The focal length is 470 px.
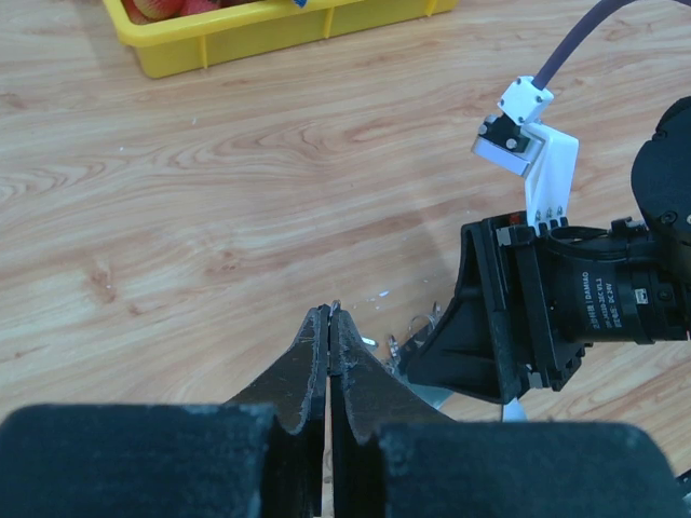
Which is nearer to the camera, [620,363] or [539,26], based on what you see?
[620,363]

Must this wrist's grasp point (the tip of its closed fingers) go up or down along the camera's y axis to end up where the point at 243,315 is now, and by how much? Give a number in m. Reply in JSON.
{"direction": "down", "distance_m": 0.023}

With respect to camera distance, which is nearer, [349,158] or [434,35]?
[349,158]

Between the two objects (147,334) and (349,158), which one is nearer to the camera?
(147,334)

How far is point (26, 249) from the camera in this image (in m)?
0.327

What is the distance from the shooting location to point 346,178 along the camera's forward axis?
408 mm

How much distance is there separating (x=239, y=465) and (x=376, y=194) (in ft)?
1.259

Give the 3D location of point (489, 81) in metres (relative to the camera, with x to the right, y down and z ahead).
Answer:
(0.151, -0.186, 0.494)

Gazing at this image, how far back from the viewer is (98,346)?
0.312m

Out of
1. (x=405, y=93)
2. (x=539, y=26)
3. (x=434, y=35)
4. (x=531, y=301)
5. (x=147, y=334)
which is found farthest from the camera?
(x=539, y=26)

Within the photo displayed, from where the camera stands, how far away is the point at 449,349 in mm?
282

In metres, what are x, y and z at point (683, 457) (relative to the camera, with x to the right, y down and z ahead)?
(0.267, 0.156, 0.369)

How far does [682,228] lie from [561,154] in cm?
11.3

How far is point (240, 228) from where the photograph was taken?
14.52 inches

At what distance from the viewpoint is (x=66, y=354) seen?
12.04 inches

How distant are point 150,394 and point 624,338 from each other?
0.929 feet

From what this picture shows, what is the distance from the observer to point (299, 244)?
374 millimetres

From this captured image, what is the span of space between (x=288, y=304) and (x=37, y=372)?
0.173 m

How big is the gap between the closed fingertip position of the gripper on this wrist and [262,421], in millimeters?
115

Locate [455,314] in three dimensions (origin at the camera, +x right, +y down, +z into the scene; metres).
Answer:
(0.064, 0.033, 0.275)

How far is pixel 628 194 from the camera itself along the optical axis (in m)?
0.470

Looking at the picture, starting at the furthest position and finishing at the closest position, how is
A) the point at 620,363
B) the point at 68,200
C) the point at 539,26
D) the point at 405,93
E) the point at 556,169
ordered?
the point at 539,26 > the point at 405,93 > the point at 620,363 > the point at 68,200 > the point at 556,169

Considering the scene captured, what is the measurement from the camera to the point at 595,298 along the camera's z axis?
0.230m

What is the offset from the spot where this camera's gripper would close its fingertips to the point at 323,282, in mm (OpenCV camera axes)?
(-12, -1, 216)

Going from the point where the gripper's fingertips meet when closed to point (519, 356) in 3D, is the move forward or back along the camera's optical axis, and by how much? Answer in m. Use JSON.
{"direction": "forward", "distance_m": 0.106}

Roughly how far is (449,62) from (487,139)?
26.9cm

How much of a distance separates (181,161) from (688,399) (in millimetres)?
465
